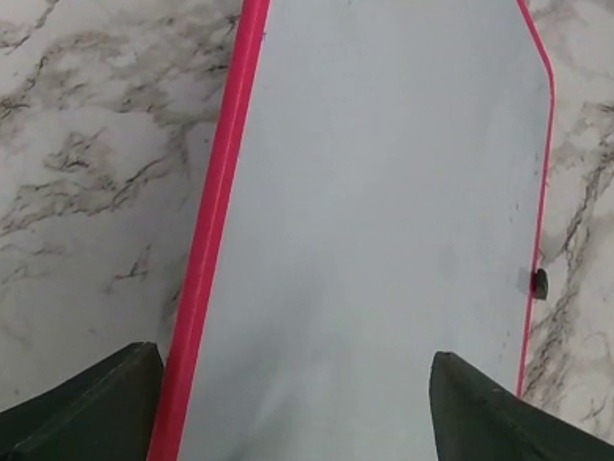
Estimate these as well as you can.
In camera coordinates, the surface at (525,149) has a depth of 14.9 in.
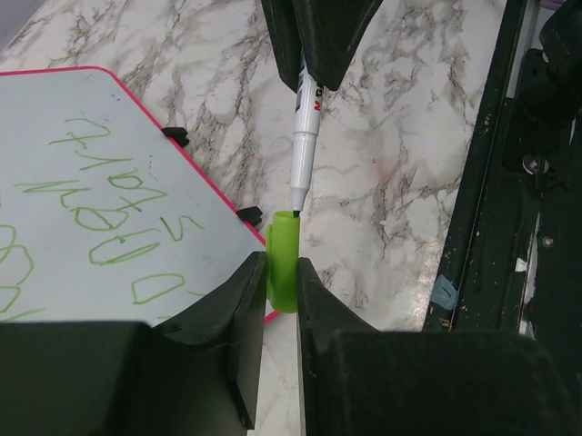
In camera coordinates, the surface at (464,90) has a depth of 19.0 in.
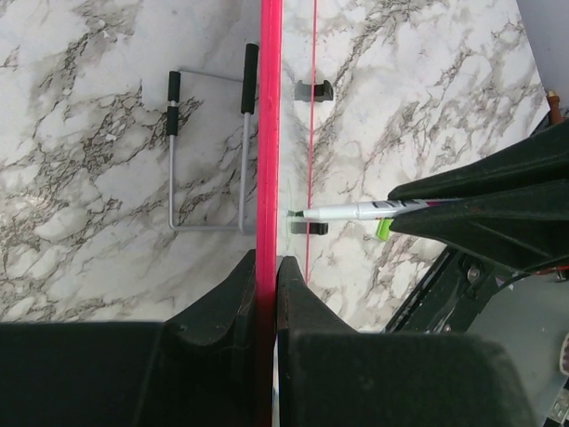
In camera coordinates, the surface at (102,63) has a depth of 12.2 in.
